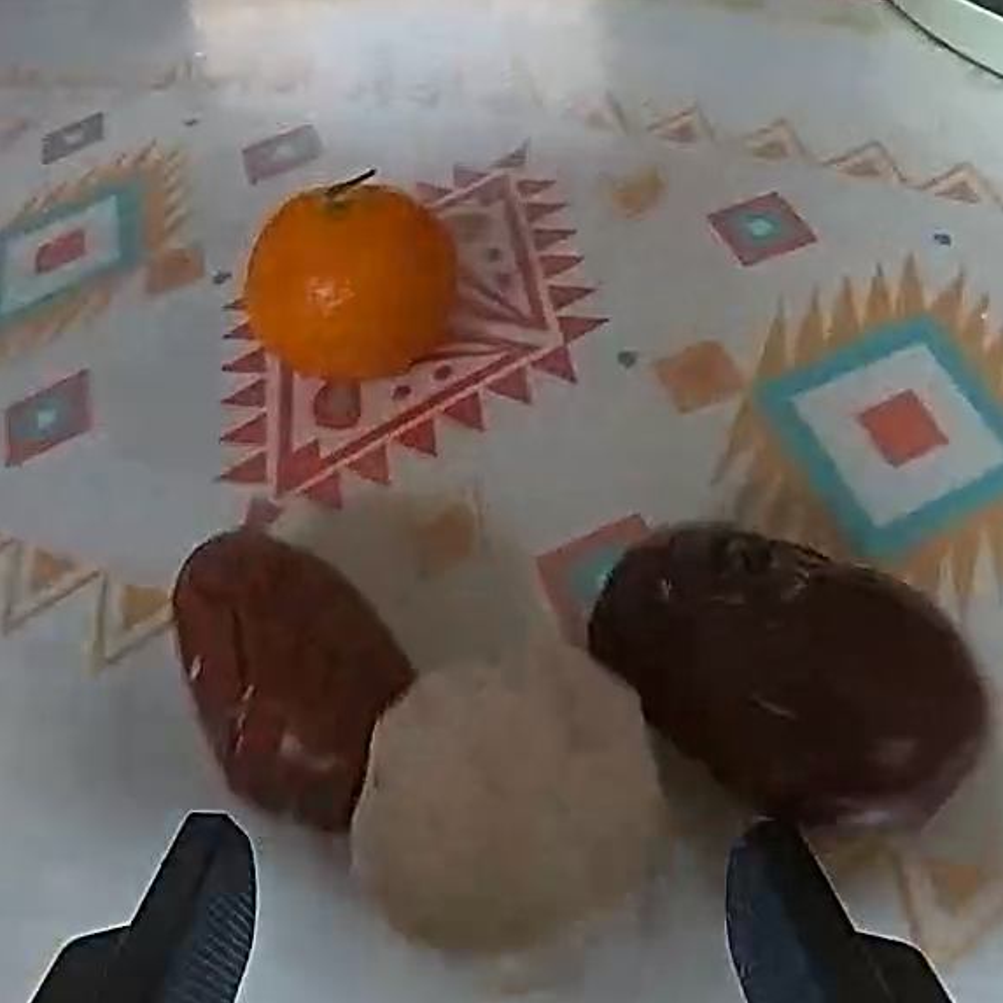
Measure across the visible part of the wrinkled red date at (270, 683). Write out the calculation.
Actual span ≈ 3.1 cm
Opposite edges: (227, 780), (325, 561)
Apparent span = √((325 - 227)² + (780 - 561)²) = 240 px
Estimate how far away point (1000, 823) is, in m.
0.126
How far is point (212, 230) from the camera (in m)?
0.223
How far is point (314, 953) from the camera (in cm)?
12.9
